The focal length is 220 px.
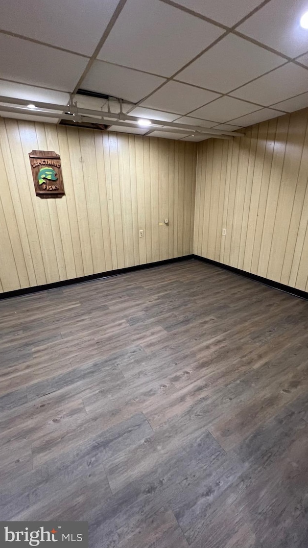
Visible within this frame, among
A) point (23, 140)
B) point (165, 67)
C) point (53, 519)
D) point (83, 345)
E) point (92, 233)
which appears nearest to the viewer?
point (53, 519)

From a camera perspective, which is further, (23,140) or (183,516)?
(23,140)

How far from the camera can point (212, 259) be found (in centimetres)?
464

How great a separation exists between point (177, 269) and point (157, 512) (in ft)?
12.1

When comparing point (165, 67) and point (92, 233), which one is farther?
point (92, 233)

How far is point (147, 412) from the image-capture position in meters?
1.59

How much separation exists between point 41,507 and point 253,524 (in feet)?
3.45

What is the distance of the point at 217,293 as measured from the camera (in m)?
3.41

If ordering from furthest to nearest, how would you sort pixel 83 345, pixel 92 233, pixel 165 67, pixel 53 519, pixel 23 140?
pixel 92 233 > pixel 23 140 > pixel 83 345 > pixel 165 67 > pixel 53 519

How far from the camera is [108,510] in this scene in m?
1.10

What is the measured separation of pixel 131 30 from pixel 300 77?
156 cm

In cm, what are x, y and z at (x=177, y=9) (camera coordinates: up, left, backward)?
(151, -13, -122)

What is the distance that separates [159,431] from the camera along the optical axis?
1.46 meters

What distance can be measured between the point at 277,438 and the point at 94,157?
399 cm

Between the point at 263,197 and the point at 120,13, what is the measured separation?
2.92 m

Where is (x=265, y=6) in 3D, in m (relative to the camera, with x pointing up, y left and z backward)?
(1.51, -0.63, -1.20)

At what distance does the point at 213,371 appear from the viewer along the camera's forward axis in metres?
1.95

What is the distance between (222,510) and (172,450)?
1.18 feet

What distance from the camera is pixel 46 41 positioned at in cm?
145

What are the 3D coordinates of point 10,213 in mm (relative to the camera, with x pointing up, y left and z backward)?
(868, 2067, -3109)

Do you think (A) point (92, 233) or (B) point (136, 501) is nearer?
(B) point (136, 501)

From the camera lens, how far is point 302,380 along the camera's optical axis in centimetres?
184

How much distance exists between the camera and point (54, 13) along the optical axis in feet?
4.03
